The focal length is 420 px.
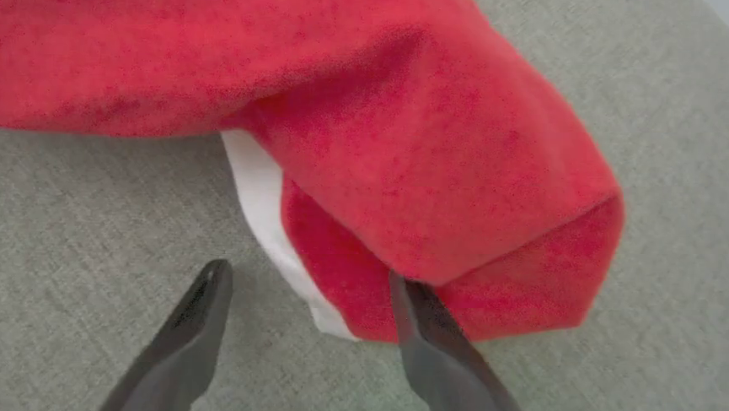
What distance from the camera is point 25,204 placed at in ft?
0.310

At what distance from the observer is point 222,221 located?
0.106 m

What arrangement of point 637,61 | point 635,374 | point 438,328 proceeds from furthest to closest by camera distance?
1. point 637,61
2. point 635,374
3. point 438,328

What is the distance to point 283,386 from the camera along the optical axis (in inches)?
3.96

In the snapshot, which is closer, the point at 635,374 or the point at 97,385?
the point at 97,385

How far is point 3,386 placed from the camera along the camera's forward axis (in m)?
0.085

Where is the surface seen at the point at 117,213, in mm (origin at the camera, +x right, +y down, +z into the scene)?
(-63, 2, 100)

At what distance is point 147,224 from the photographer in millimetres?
101

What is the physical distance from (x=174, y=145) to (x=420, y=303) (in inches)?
2.99

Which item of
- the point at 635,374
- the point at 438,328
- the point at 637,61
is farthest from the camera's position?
the point at 637,61

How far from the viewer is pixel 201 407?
9.4cm

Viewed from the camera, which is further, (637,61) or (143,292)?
(637,61)

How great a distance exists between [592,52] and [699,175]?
6.3cm

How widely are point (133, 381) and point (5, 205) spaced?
0.212 ft

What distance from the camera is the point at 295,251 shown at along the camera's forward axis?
0.096 metres

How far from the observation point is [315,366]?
0.104 meters

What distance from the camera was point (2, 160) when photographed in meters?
0.095

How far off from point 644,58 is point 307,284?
179 mm

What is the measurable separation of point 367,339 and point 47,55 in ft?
0.342

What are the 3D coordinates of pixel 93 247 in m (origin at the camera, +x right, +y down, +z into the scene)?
(-0.068, 0.011, 0.096)

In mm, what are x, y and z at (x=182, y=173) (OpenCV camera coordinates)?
(-49, -9, 107)

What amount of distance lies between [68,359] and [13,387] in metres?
0.014

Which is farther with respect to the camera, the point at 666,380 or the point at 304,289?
the point at 666,380
